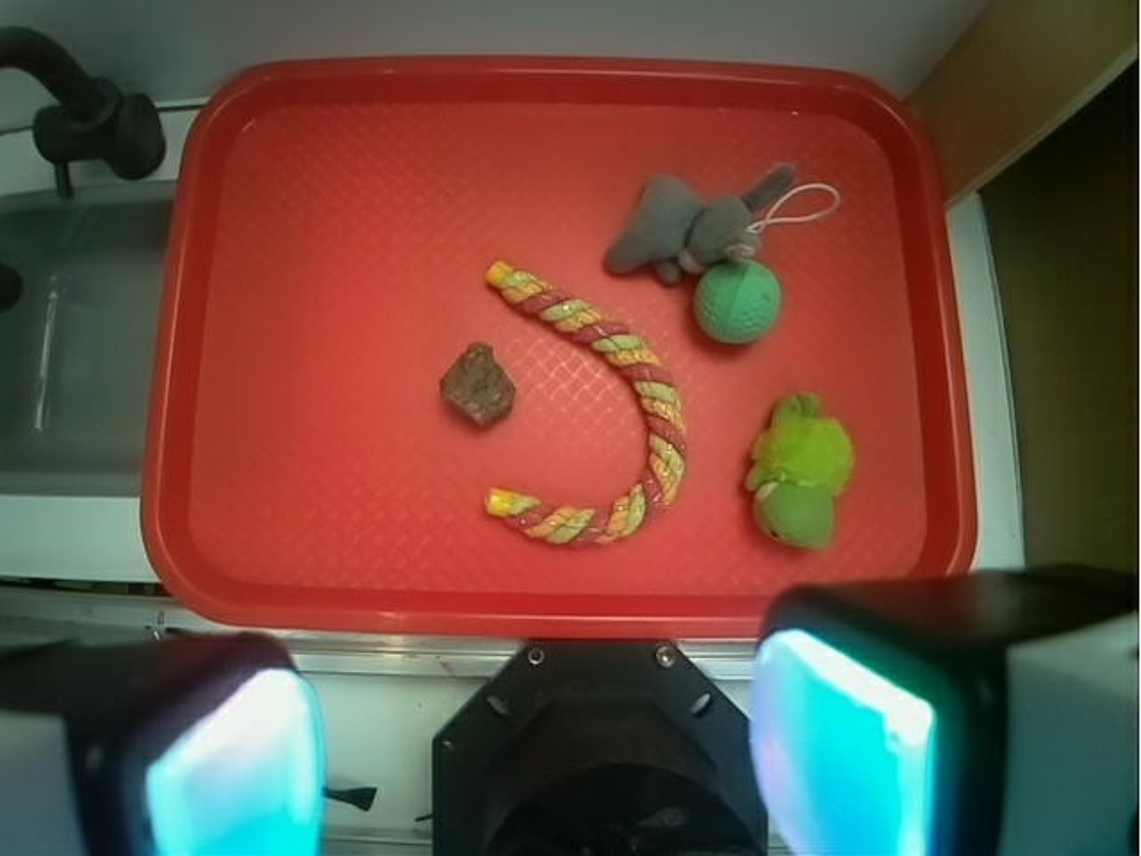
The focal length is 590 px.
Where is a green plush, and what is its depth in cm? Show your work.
Position in the image: (801, 468)
Opposite edges: (778, 539), (819, 402)
Apparent size = √((819 − 778)² + (539 − 402)²) = 143 px
Physical size ≈ 7.0 cm
Depth = focal length × physical size ÷ apparent size = 590 × 7.0 ÷ 143 = 28.9 cm
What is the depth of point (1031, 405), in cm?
30.3
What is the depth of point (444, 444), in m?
0.29
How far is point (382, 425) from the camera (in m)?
0.29
